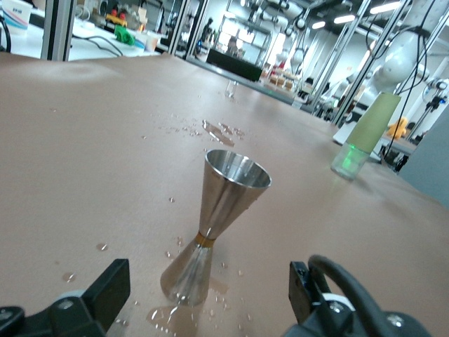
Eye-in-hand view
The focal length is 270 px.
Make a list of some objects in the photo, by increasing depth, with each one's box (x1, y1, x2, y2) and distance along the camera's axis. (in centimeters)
metal double jigger: [161, 150, 272, 306]; 16.5 cm
green plastic object: [347, 93, 401, 153]; 68.9 cm
small clear glass: [224, 80, 239, 98]; 144.3 cm
green plastic object: [114, 25, 135, 46]; 145.8 cm
white paper cup: [145, 32, 161, 52]; 154.4 cm

